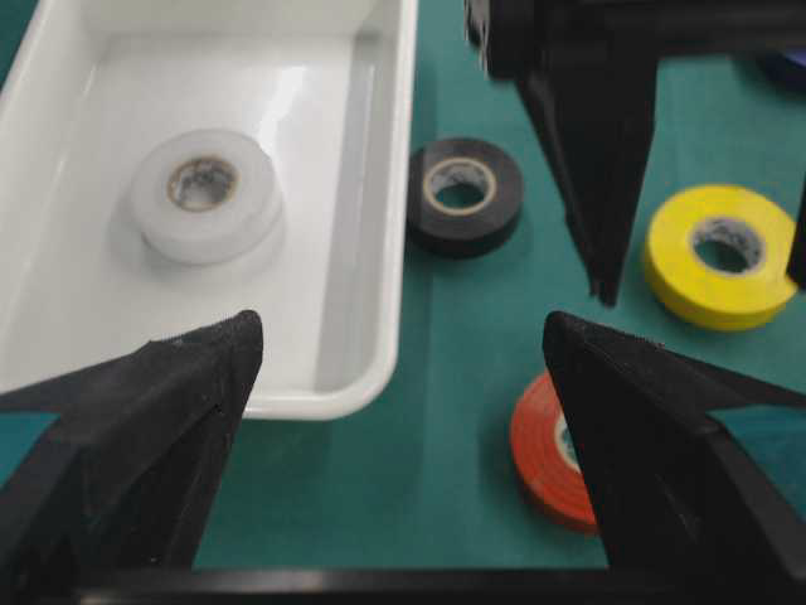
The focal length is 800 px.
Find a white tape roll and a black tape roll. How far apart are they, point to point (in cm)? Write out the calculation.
White tape roll: pixel (205, 192), depth ≈ 43.1 cm
Black tape roll: pixel (471, 232), depth ≈ 40.2 cm
Gap across the image ≈ 14.2 cm
Depth gap = 43.1 - 40.2 = 2.9 cm
Total distance = √(gap across the image² + depth gap²) = √(14.2² + 2.9²) = 14.5 cm
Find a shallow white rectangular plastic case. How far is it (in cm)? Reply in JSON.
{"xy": [113, 76], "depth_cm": 49.4}
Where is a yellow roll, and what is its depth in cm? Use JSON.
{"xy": [714, 299], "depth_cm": 37.4}
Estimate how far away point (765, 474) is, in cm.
9.0
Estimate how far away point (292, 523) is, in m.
0.349
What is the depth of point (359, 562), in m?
0.339
